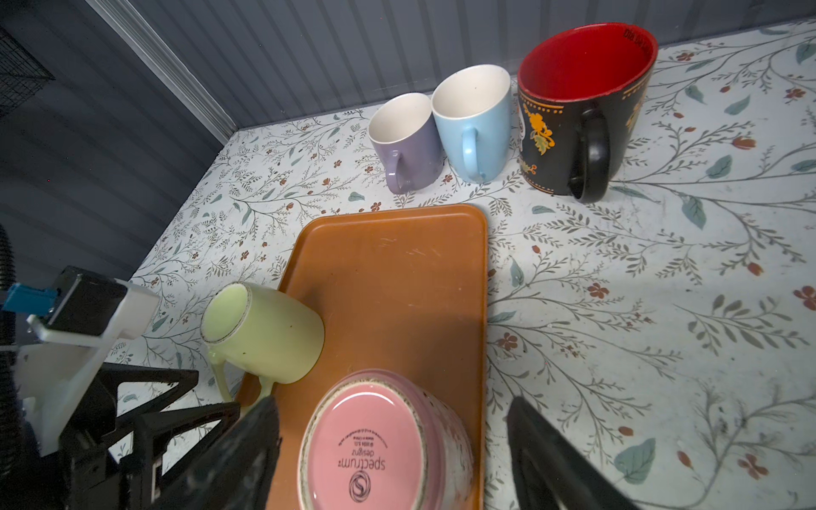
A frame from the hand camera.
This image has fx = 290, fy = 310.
[request] To set a sponge in the same half of the image as the black mug near x=585, y=73, should the robot put it in the right or left half?
[reply] right
[request] Which side, right or left, should the arm veer to avoid clipping the green mug near x=262, y=332?
[reply] right
[request] To grab the black mug near x=585, y=73 from the side while staying clear of the green mug near x=262, y=332, approach from its left or right side, camera's view?
[reply] right
